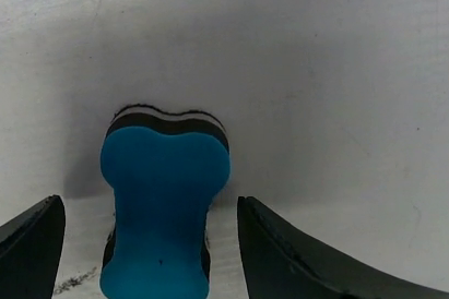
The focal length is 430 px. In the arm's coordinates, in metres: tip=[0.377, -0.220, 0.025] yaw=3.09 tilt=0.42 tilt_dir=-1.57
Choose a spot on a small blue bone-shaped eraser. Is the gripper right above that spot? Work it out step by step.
Small blue bone-shaped eraser: pixel (164, 163)
Where the gripper would land: (151, 206)
Error right in the image ≈ 0.005 m
Error up in the image ≈ 0.023 m
Image right, in the arm's axes = (cos(yaw), sin(yaw)) = (cos(3.09), sin(3.09)) = (-0.999, 0.052)
Image up, in the arm's axes = (-sin(yaw), cos(yaw)) = (-0.052, -0.999)
Move = error right * image right + error up * image up = 0.005 * (-0.999, 0.052) + 0.023 * (-0.052, -0.999) = (-0.006, -0.023) m
Goal = tip + move = (0.377, -0.220) + (-0.006, -0.023) = (0.371, -0.243) m
Distance to move = sqrt((-0.006)^2 + (-0.023)^2) = 0.024 m
Lined up (within 0.02 m)? 0.024 >= 0.02, so no
